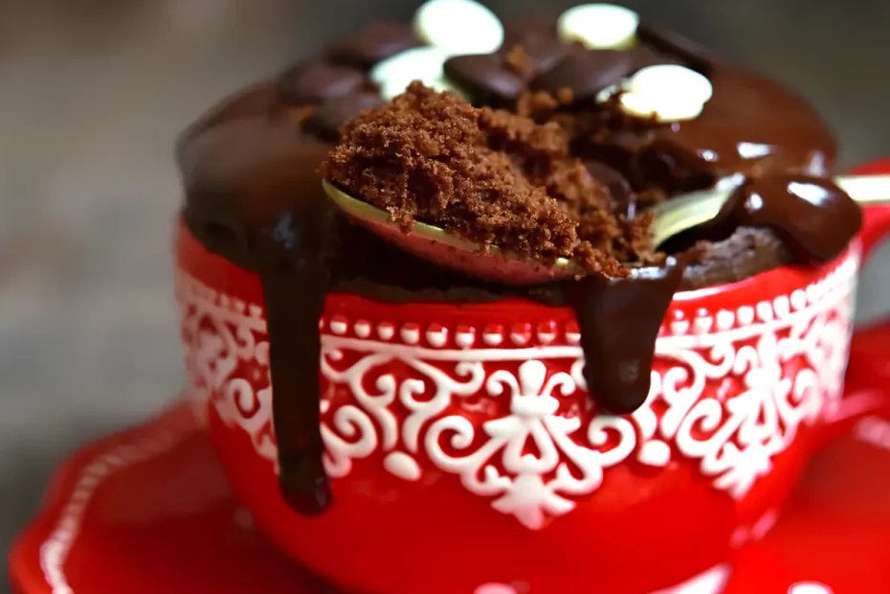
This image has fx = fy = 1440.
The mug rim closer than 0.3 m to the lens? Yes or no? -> yes
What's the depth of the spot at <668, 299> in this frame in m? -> 0.187 m
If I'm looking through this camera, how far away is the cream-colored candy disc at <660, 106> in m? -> 0.205 m
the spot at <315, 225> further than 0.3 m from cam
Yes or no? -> no
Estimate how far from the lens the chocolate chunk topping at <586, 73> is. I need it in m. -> 0.210 m
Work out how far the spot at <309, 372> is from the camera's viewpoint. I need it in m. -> 0.194 m
